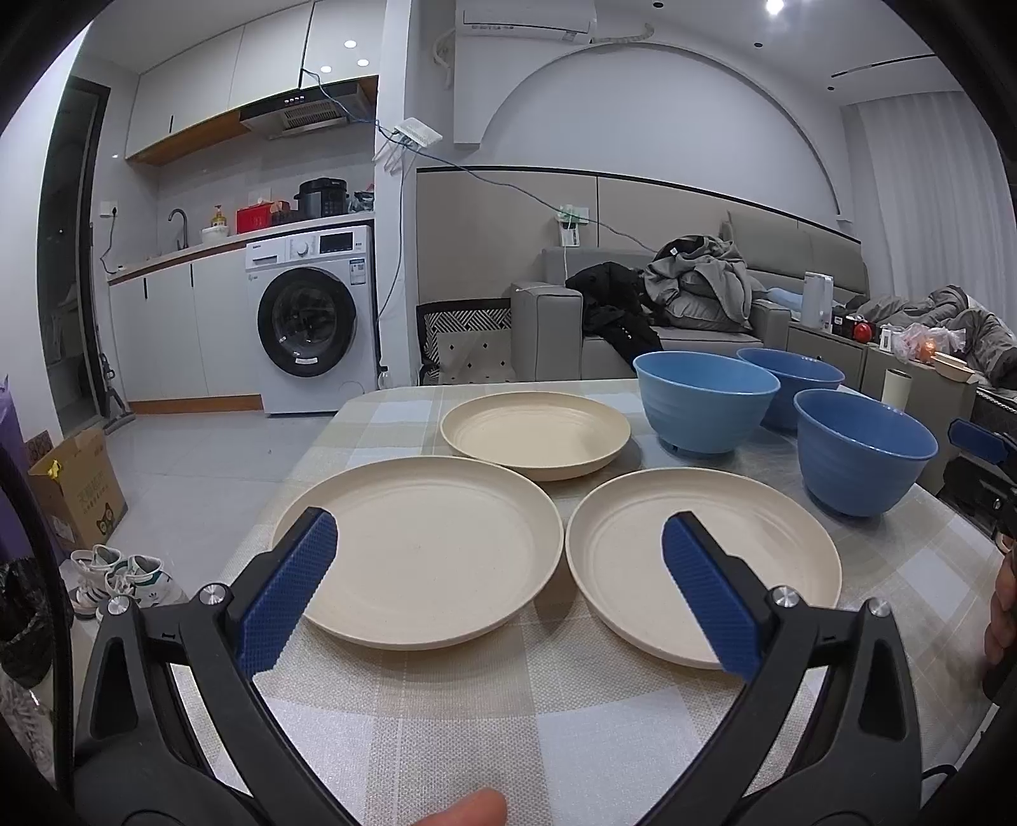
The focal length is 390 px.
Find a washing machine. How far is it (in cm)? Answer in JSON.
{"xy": [309, 282], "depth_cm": 175.5}
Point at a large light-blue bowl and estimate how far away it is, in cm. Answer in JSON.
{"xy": [704, 403], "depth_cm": 37.6}
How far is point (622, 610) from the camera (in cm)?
23.0
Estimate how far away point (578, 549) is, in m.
0.273
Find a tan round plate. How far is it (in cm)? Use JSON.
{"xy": [612, 537], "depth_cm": 30.2}
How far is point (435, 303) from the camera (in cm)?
237.2
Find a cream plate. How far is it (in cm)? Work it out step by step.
Position in the image: (548, 437)
Opposite edges: (442, 436), (629, 436)
Apparent size = 629 − 442 = 187 px
Real size ≈ 23.5 cm
Distance = focal length × real size ÷ apparent size = 390 × 23.5 ÷ 187 = 49.0 cm
